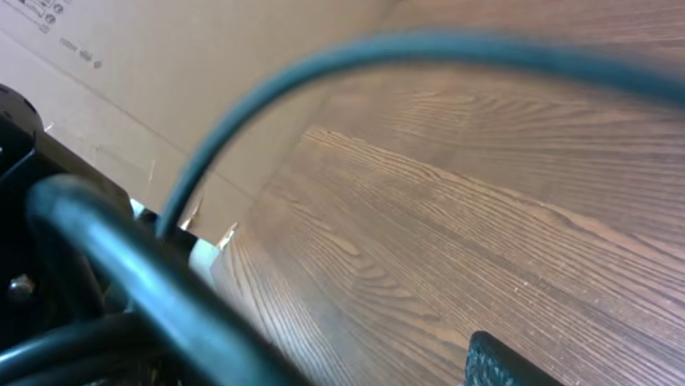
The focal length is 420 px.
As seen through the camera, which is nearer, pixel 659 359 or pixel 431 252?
pixel 659 359

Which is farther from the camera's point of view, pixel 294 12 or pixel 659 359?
pixel 294 12

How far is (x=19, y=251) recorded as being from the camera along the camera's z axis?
0.126 m

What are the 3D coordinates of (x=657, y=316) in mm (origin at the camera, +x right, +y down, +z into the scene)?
(239, 94, 322)

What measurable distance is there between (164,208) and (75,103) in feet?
0.899

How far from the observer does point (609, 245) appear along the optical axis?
0.374 meters

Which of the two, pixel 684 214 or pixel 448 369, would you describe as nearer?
pixel 684 214

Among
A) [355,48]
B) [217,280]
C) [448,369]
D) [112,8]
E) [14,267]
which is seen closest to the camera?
[14,267]

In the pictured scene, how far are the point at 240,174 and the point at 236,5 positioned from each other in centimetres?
37.0

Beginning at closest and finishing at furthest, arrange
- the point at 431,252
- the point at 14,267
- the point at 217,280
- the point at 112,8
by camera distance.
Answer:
the point at 14,267 < the point at 431,252 < the point at 112,8 < the point at 217,280

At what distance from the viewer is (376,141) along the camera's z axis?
0.754 m

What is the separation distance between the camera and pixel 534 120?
51.4 centimetres

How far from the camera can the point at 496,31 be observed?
0.668 m

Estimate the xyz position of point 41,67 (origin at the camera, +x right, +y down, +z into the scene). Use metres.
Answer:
(-0.564, -0.235, 0.761)

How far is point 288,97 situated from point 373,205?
45.0cm

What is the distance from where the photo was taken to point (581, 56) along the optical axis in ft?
1.695

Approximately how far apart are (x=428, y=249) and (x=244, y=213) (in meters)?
0.599

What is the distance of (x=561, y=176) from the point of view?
0.447m

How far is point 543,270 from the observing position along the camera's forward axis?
405 mm

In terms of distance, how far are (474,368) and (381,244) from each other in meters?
0.504

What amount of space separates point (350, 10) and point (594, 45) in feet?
2.027

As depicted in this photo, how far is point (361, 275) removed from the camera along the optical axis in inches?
23.13

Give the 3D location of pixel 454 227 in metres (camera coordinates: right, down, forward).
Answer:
(0.136, 0.042, 0.514)
